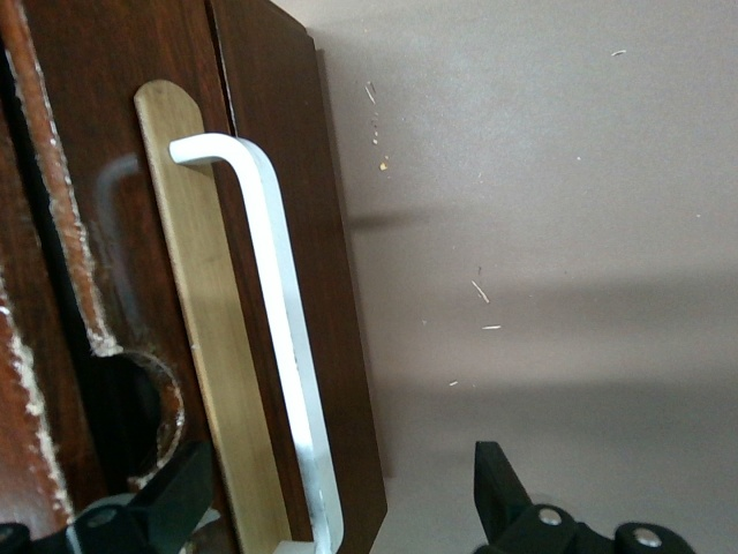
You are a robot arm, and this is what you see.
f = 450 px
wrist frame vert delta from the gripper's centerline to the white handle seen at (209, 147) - Up: 4 inches
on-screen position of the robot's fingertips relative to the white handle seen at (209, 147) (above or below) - Below
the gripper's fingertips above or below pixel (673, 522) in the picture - Above
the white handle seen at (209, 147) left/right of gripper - Left
